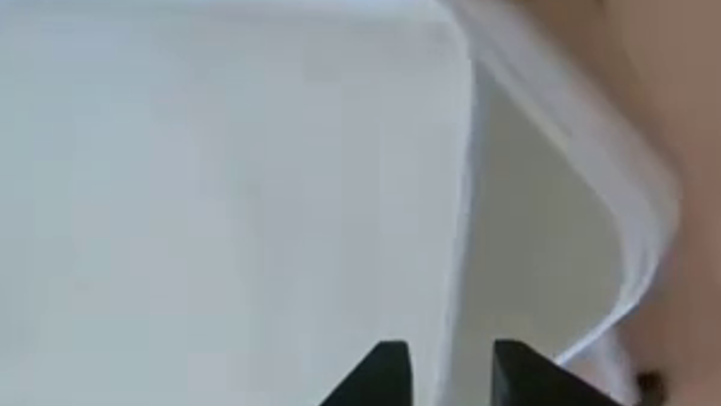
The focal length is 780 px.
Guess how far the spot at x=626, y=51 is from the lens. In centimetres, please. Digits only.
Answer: 31.3
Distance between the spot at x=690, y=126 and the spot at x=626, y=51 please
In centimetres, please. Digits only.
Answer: 4.0
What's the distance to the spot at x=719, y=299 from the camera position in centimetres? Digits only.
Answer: 29.8
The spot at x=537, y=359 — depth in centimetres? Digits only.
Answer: 9.5
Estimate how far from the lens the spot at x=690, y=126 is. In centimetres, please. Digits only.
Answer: 30.1
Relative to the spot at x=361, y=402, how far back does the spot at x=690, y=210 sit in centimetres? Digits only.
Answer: 22.1
